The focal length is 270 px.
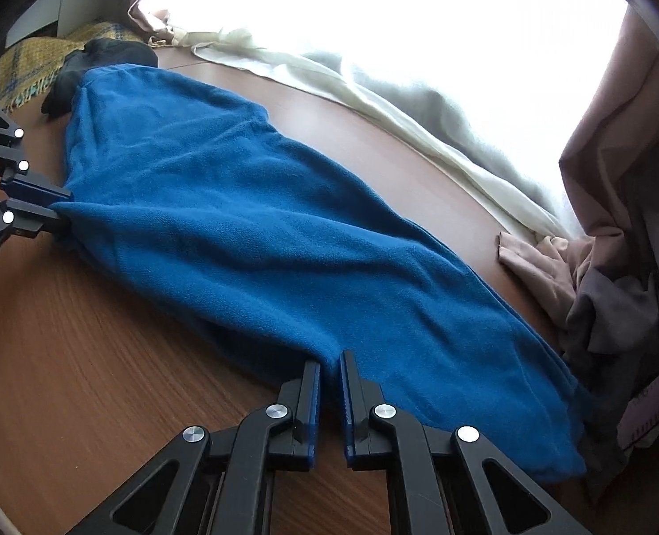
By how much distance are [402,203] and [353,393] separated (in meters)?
0.197

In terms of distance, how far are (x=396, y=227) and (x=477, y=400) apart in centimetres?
12.7

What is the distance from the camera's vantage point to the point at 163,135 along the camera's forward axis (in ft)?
0.537

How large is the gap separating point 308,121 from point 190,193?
0.197m

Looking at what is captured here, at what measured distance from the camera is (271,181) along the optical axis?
179mm

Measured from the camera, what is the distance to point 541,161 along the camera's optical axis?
0.291 m

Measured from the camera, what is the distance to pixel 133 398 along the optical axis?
9.1cm

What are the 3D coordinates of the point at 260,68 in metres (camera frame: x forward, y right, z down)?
(0.376, -0.122, -0.355)

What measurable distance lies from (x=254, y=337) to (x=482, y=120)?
16.88 inches

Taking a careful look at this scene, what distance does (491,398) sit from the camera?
0.133 meters

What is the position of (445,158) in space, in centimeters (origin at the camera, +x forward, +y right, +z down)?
(33.2, 15.9, -15.3)

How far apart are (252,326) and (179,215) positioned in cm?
7.0

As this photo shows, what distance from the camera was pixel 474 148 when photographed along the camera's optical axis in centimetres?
35.0

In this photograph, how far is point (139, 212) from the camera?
0.115 meters

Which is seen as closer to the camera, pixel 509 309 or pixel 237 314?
pixel 237 314

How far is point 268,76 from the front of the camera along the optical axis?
0.357 m

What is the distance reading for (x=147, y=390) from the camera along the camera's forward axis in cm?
9.6

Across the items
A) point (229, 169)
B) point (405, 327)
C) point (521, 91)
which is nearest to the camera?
point (405, 327)

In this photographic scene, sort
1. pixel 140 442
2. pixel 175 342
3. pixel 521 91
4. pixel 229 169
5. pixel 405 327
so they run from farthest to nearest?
pixel 521 91 > pixel 229 169 > pixel 405 327 > pixel 175 342 > pixel 140 442

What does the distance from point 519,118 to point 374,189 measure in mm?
287

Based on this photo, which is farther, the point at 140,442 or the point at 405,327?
the point at 405,327

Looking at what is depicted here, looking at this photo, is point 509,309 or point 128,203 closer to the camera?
point 128,203

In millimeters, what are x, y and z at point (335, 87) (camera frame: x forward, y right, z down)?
(365, 9, -286)
